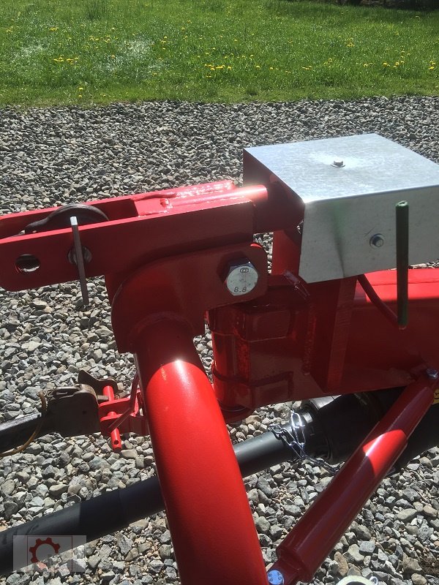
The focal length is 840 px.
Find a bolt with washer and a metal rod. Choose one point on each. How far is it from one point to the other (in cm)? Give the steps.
Bolt with washer: pixel (241, 278), depth ≈ 88.3 cm
Metal rod: pixel (402, 262), depth ≈ 85.6 cm
Difference across the image ≈ 16.4 cm
Depth difference = 88.3 - 85.6 = 2.7 cm
Total distance = √(difference across the image² + depth difference²) = √(16.4² + 2.7²) = 16.6 cm
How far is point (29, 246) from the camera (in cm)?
82.8
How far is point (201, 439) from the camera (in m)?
0.77
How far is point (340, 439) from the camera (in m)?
1.05
